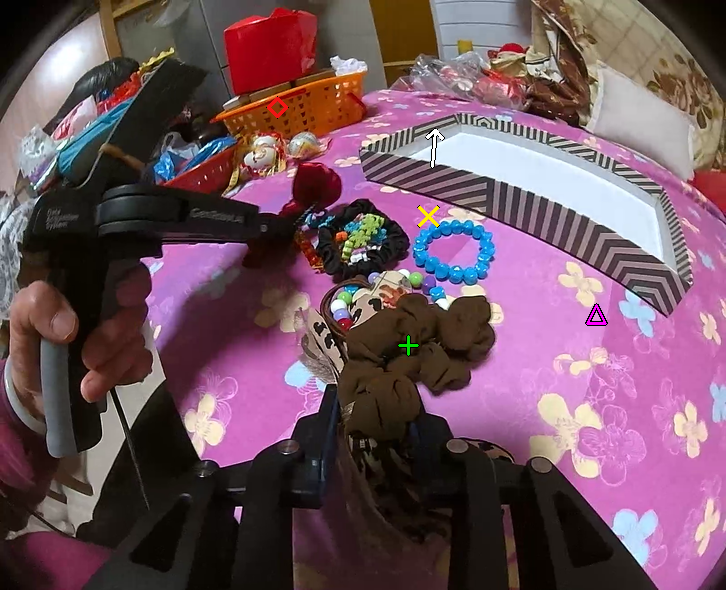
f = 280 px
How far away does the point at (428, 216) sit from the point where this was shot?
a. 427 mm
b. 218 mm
b

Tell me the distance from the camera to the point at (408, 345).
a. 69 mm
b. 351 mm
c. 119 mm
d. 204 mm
c

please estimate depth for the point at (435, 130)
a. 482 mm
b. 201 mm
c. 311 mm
c

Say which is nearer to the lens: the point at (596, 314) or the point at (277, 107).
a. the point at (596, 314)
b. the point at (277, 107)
a

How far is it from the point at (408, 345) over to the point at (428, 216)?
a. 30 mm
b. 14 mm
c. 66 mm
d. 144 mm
d

